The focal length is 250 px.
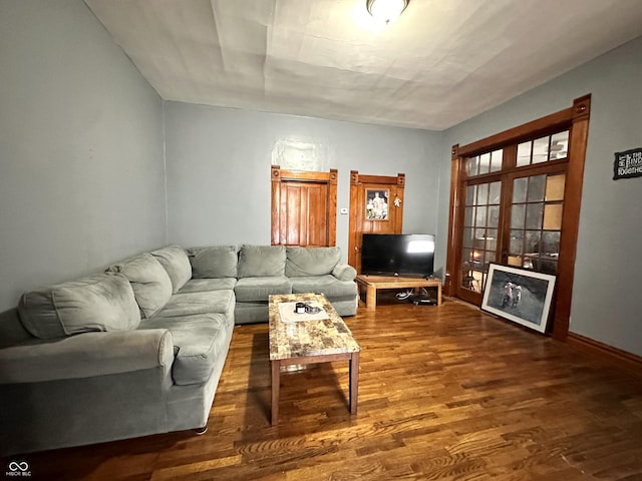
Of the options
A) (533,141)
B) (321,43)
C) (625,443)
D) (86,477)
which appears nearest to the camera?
(86,477)

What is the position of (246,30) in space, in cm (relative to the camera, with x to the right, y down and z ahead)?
(-62, -173, 208)

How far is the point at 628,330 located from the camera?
217cm

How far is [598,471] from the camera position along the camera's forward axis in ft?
4.12

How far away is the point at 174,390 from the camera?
1.39 metres

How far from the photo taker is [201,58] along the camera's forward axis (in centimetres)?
248

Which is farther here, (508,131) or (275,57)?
(508,131)

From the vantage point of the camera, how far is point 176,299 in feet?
7.91

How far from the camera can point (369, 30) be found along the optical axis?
2033 mm

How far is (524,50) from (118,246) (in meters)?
4.07

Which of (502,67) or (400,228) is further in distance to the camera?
(400,228)

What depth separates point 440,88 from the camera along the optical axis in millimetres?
2918

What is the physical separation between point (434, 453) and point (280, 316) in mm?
1300

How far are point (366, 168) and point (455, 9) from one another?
244 centimetres

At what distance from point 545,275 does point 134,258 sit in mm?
4322

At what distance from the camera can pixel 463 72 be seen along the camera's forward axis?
8.48 ft

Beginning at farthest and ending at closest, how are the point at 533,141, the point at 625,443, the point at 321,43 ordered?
1. the point at 533,141
2. the point at 321,43
3. the point at 625,443

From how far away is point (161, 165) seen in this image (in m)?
3.40

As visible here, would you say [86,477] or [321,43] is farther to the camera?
[321,43]

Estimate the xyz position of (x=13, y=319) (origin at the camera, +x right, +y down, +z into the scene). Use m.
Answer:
(-1.54, 0.40, 1.26)

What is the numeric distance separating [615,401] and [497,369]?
2.23 feet

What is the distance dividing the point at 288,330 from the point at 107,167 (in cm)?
208

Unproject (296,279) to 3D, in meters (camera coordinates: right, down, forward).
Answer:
(-0.33, 0.52, 3.42)
